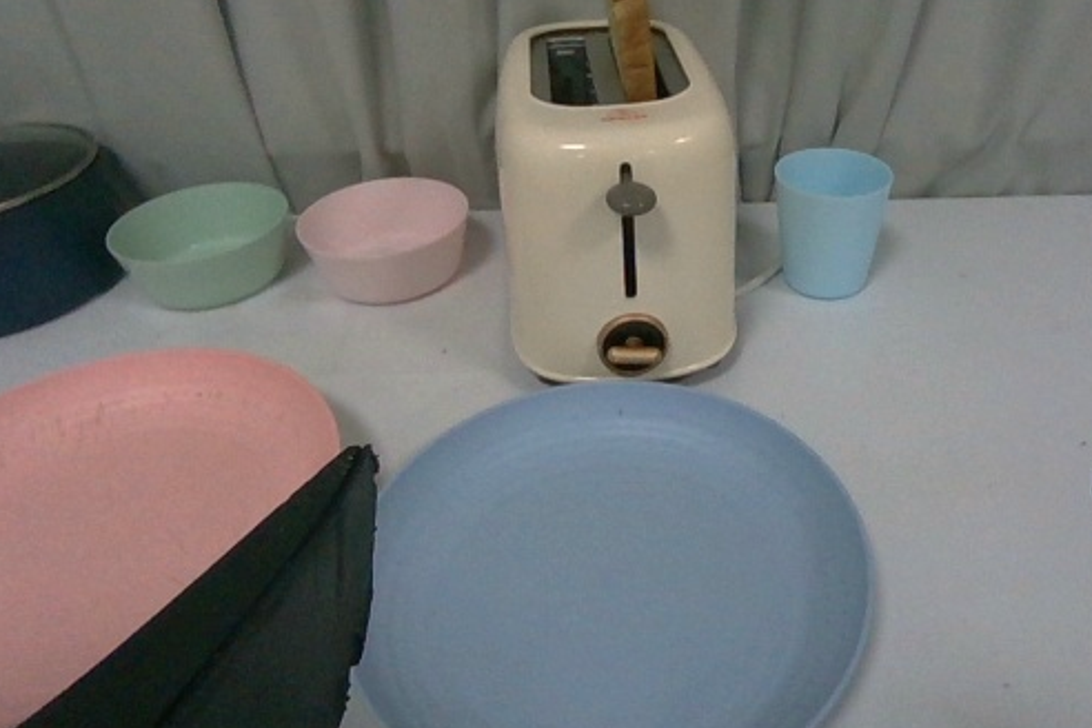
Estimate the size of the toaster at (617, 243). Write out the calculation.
Real size ≈ 19.4 cm
Edge pixels: (613, 59), (621, 377)
Size in the image = sqrt((621 - 613)^2 + (377 - 59)^2) = 318 px
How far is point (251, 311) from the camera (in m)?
0.614
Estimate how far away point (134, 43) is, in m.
0.628
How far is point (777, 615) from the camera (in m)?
0.381
